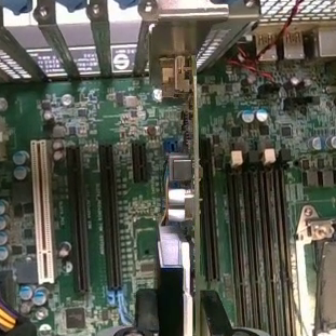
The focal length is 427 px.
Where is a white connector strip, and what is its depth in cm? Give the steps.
Pixel: (39, 211)
Edge pixels: (40, 139), (46, 282)
Span in pixels = sqrt((46 - 40)**2 + (282 - 139)**2) = 143 px
True span ~ 8.5 cm
Distance = focal length * true span / span in pixels = 427 * 8.5 / 143 = 25.4 cm
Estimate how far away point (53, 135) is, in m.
0.272
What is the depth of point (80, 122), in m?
0.274
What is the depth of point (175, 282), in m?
0.132
